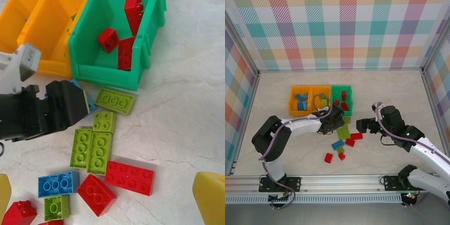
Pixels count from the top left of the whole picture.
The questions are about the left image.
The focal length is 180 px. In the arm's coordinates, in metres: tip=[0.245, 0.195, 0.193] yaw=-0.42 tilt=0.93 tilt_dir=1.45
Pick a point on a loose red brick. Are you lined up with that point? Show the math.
Loose red brick: pixel (129, 177)
Where the gripper would land, going straight down: (148, 189)
Error right in the image ≈ -0.023 m
Error up in the image ≈ 0.016 m
Image right, in the arm's axes = (cos(yaw), sin(yaw)) = (cos(-0.42), sin(-0.42)) = (0.913, -0.408)
Image up, in the arm's axes = (-sin(yaw), cos(yaw)) = (0.408, 0.913)
Move = error right × image right + error up × image up = -0.023 × (0.913, -0.408) + 0.016 × (0.408, 0.913) = (-0.014, 0.024) m
New position = tip + move = (0.245, 0.195) + (-0.014, 0.024) = (0.231, 0.219) m
Distance to move = √((-0.014)² + 0.024²) = 0.028 m
Lined up (within 0.02 m)? 0.028 ≥ 0.02, so no
